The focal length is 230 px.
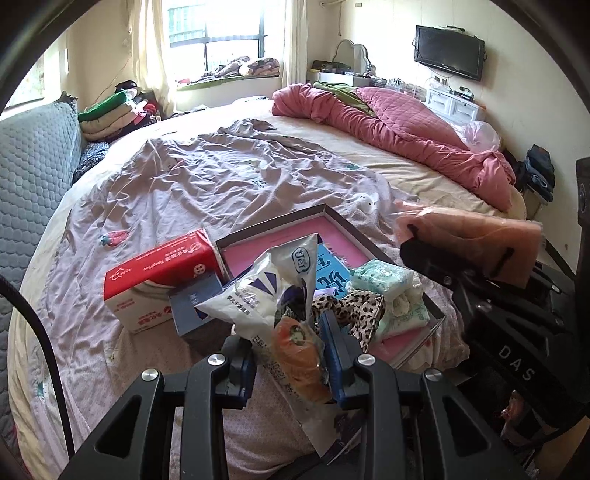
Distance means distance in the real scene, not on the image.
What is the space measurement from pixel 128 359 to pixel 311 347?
0.307m

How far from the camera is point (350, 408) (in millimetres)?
66

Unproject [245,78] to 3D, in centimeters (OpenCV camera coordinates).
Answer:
(-61.6, -233.2, 221.0)

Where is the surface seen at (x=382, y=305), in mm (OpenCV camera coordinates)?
(94, 49, 222)

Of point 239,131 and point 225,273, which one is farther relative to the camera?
point 239,131

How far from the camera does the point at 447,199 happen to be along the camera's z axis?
0.531m

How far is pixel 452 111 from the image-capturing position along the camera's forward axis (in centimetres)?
130.2

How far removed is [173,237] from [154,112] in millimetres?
2147

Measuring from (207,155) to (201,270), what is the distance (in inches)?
22.54

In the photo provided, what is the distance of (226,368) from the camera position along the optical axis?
75 millimetres

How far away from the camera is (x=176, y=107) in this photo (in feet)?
6.630

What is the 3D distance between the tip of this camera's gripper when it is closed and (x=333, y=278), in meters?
0.224

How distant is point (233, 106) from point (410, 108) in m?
1.211

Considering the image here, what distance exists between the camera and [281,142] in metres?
0.707

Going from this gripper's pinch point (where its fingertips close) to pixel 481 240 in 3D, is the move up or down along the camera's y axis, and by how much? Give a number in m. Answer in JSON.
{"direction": "up", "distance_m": 0.044}

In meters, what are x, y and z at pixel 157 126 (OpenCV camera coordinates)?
(-0.934, -0.908, 1.159)

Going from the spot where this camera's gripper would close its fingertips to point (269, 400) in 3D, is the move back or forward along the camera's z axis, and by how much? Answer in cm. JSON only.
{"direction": "forward", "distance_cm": 9.3}

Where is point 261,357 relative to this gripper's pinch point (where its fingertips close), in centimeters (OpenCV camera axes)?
(-1.2, 0.6, -4.4)

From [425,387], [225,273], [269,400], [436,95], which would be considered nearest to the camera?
[425,387]

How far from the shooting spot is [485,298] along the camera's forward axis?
74 millimetres

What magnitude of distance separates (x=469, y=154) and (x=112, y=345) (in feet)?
3.744

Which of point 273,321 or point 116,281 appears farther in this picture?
point 116,281

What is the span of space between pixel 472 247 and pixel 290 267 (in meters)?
0.095

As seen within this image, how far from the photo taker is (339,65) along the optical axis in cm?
237.2

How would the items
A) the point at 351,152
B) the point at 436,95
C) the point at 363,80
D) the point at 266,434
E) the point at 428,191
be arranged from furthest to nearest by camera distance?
the point at 363,80 > the point at 436,95 > the point at 351,152 > the point at 428,191 > the point at 266,434

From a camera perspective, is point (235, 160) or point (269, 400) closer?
point (269, 400)

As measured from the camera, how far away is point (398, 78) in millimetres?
1783
